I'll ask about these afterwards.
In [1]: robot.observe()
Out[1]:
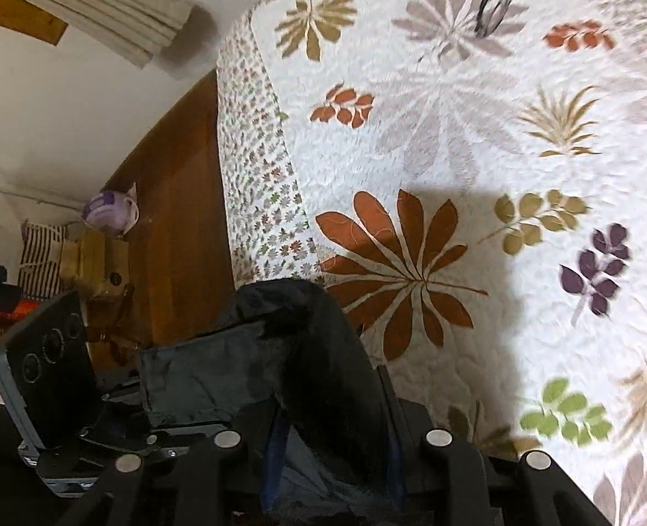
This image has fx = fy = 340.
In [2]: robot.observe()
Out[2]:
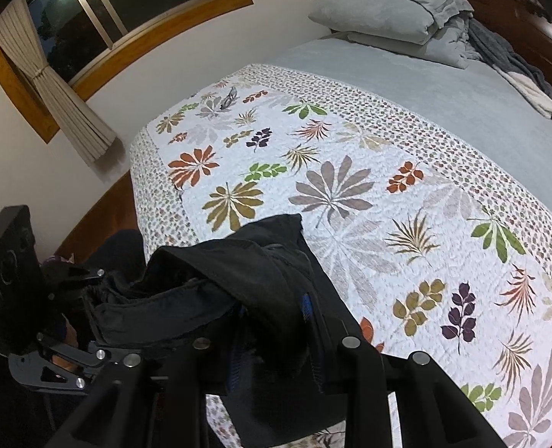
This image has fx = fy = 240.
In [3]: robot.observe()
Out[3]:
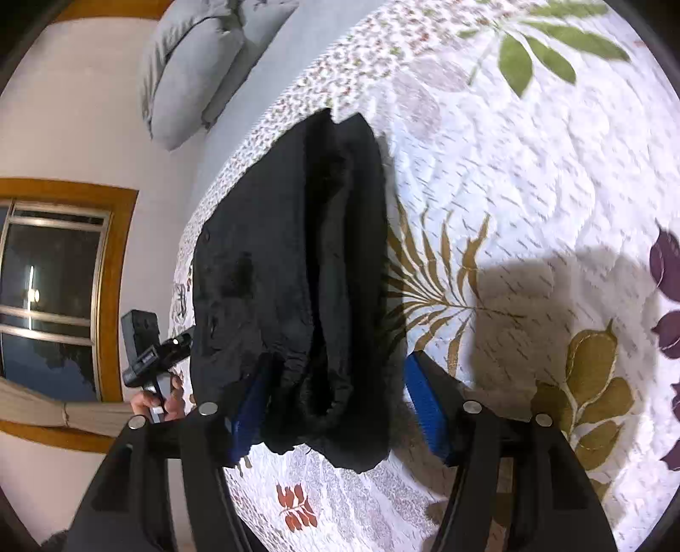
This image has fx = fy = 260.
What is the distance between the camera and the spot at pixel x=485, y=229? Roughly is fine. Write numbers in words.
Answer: Thirteen centimetres
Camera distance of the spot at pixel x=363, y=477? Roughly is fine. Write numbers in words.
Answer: Sixteen centimetres
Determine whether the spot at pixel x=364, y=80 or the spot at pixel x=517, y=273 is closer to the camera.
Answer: The spot at pixel x=517, y=273
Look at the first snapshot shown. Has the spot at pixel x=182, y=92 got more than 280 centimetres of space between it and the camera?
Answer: No
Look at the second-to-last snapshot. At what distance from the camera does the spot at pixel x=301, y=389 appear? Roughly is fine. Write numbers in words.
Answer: Twenty-four centimetres
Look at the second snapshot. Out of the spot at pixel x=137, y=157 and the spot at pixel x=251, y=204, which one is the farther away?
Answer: The spot at pixel x=137, y=157
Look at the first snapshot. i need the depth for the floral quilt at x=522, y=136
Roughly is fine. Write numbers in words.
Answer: Twenty-seven centimetres
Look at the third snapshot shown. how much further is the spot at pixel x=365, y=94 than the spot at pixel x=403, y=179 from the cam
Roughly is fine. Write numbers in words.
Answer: Four centimetres
